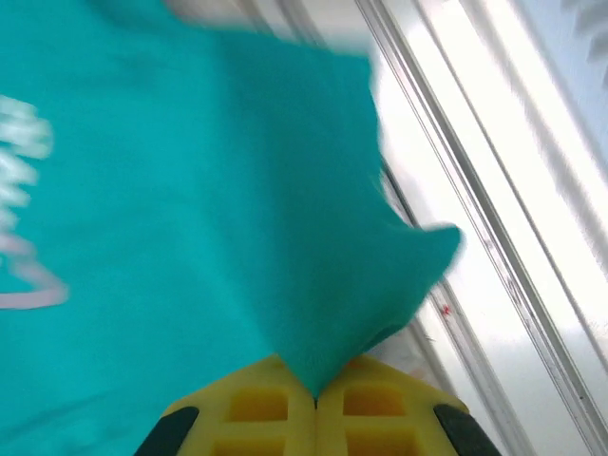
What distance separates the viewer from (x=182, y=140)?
0.184 metres

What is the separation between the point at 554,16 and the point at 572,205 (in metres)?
0.071

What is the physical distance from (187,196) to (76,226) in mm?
78

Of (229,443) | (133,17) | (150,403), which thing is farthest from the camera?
(150,403)

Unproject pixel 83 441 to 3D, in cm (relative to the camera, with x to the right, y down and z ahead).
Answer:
(-13.9, 13.1, 22.6)

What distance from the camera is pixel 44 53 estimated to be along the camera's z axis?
20.2 cm

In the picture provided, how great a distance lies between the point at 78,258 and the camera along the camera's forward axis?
216 millimetres

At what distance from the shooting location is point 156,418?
214mm

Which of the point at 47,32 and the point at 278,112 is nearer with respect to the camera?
the point at 278,112

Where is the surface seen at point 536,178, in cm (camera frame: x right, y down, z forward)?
(9.0, -2.0, 14.6)

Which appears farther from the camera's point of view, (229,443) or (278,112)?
(278,112)

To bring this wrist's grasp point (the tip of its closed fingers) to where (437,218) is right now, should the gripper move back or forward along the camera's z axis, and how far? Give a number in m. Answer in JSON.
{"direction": "forward", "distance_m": 0.066}

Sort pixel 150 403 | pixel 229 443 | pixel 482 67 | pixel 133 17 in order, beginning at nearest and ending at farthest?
1. pixel 229 443
2. pixel 482 67
3. pixel 133 17
4. pixel 150 403

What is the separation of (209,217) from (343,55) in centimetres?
9.7

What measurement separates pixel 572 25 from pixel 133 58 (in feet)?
0.639

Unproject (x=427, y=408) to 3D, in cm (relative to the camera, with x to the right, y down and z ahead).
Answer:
(2.0, 3.0, 6.2)

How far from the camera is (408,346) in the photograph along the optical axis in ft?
0.555

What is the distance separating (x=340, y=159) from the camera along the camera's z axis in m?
0.161

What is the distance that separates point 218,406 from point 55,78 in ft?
0.713

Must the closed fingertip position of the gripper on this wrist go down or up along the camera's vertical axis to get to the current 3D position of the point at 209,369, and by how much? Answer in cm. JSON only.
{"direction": "down", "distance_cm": 4.1}

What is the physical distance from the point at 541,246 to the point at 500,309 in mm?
31

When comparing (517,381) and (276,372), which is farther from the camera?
(517,381)

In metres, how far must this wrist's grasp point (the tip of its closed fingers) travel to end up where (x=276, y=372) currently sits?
0.019

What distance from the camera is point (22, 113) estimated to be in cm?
21.0

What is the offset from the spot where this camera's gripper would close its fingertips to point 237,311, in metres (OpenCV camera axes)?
(-0.037, 0.007, 0.097)

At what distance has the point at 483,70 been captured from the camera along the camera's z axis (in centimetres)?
14.7

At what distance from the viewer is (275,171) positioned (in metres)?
0.162
